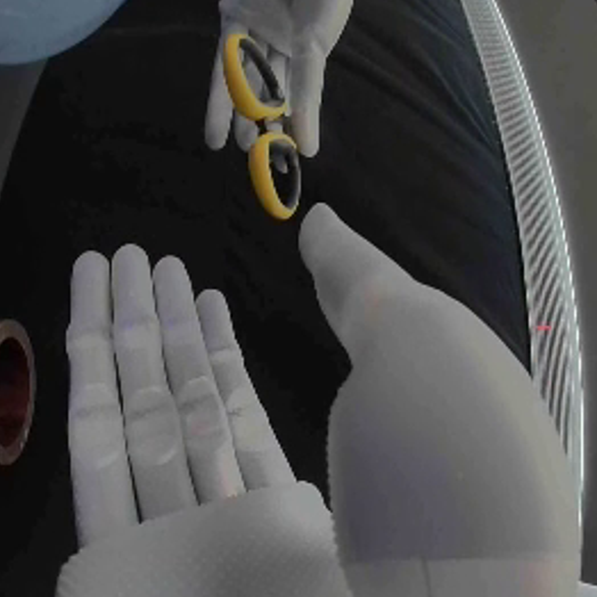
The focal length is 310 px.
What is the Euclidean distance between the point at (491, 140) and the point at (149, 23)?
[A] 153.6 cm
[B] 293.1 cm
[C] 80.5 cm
[A]
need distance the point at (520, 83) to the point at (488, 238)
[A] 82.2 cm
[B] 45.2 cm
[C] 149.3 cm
[A]
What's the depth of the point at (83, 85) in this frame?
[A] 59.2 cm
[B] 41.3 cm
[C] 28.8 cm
[A]
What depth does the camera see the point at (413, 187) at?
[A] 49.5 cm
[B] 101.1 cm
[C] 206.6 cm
[B]
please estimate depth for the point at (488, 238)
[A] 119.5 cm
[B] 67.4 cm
[A]
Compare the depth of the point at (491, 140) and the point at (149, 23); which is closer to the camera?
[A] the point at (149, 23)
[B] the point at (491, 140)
[A]
